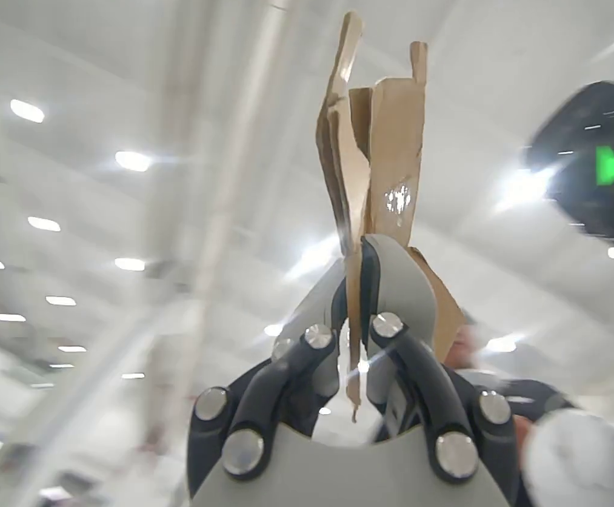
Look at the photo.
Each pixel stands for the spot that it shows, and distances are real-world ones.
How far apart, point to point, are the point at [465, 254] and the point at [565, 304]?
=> 132.6 centimetres
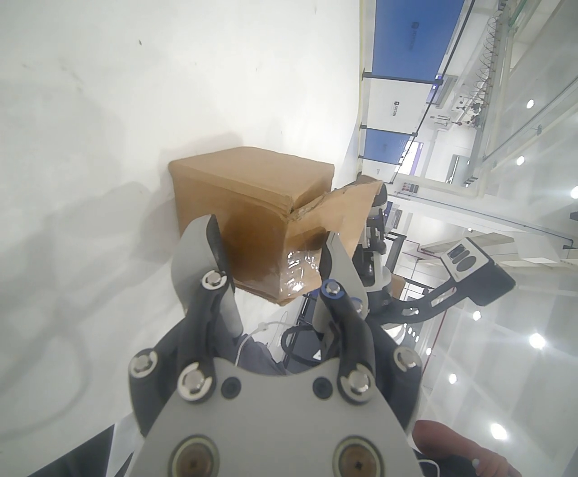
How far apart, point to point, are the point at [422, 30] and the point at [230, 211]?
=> 370.1 centimetres
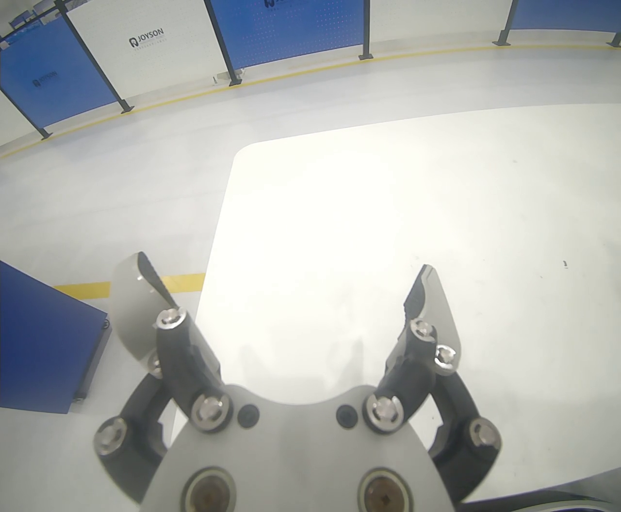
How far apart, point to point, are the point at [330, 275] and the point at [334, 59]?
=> 310.7 centimetres
